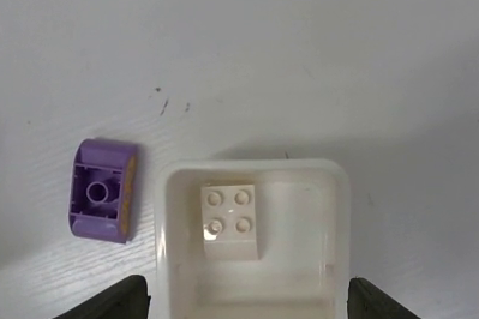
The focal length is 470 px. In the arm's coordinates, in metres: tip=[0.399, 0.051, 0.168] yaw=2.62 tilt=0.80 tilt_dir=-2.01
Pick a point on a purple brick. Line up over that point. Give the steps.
Purple brick: at (105, 162)
Where the gripper would land: (275, 240)
Gap right in the picture ≈ -0.101 m
Gap up in the picture ≈ 0.047 m
Picture right, in the arm's axes = (cos(yaw), sin(yaw)) = (cos(2.62), sin(2.62)) = (-0.867, 0.498)
Picture up, in the arm's axes = (-sin(yaw), cos(yaw)) = (-0.498, -0.867)
Move = gap right * picture right + gap up * picture up = -0.101 * (-0.867, 0.498) + 0.047 * (-0.498, -0.867) = (0.064, -0.091) m
Target = tip + move = (0.399, 0.051) + (0.064, -0.091) = (0.463, -0.040) m
Distance to move = sqrt(0.064^2 + (-0.091)^2) = 0.111 m
Lined up to begin with (within 0.02 m)? 0.111 >= 0.02, so no
